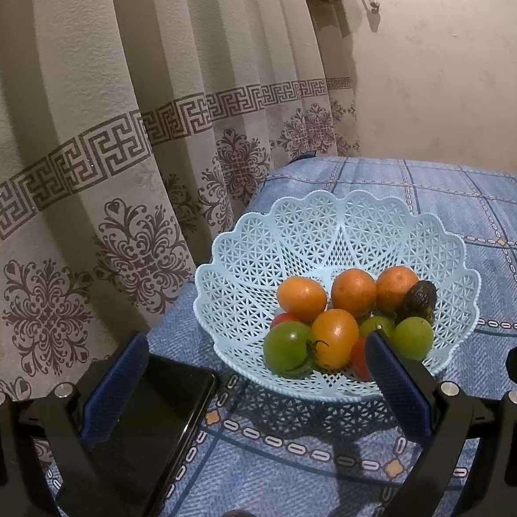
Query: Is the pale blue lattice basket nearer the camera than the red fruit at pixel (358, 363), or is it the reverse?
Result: red fruit
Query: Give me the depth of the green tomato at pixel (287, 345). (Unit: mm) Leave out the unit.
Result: 155
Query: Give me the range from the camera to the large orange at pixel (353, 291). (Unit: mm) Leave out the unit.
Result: 193
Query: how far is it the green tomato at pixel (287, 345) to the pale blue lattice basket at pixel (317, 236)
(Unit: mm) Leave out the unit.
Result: 151
